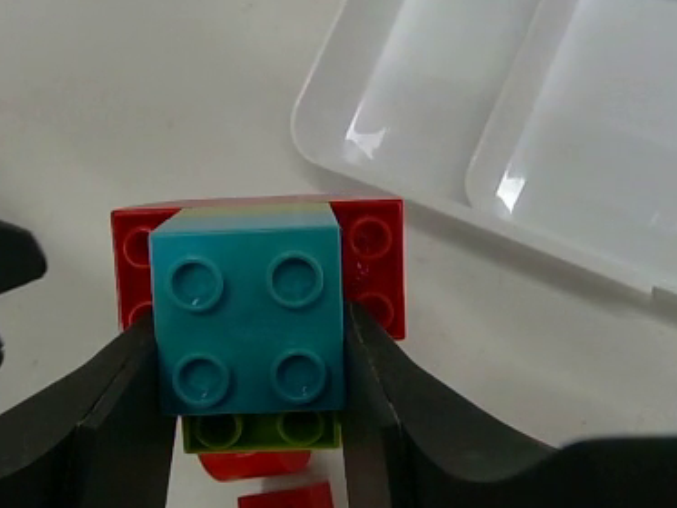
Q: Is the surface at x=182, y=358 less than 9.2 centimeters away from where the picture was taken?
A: no
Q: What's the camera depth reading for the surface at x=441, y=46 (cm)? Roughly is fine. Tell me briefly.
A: The surface at x=441, y=46 sits about 29 centimeters away.
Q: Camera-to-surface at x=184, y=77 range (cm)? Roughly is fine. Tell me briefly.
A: About 34 centimeters.
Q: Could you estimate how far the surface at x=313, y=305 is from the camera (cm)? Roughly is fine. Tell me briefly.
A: About 12 centimeters from the camera.
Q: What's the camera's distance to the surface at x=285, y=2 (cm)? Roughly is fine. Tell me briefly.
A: I'd say 32 centimeters.
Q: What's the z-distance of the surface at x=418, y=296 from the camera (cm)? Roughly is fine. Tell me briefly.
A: That's 28 centimeters.
